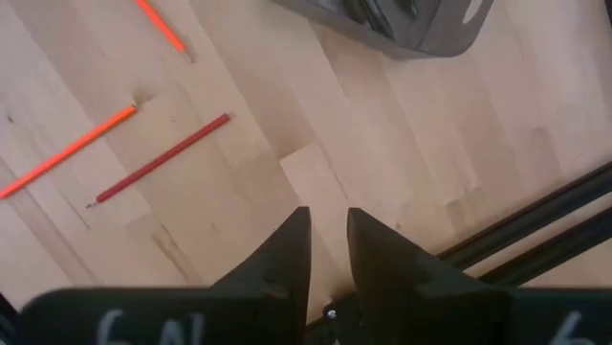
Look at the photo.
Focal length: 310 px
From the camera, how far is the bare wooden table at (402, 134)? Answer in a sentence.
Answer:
The distance between the lens and the bare wooden table at (402, 134) is 0.337 metres.
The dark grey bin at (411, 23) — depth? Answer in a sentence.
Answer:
The range from the camera to the dark grey bin at (411, 23) is 0.310 metres.
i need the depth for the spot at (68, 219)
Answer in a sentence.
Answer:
From the lens, the spot at (68, 219) is about 0.325 metres away.
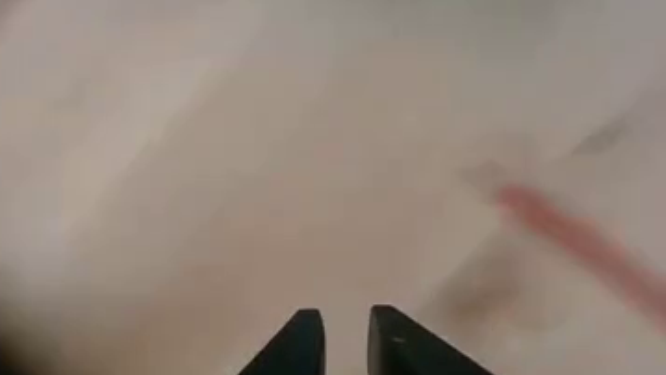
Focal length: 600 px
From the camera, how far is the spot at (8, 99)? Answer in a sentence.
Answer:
The distance between the lens and the spot at (8, 99) is 0.291 metres.
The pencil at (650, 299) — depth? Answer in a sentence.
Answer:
The range from the camera to the pencil at (650, 299) is 0.270 metres.
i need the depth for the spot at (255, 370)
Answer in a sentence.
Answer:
From the lens, the spot at (255, 370) is about 0.077 metres away.
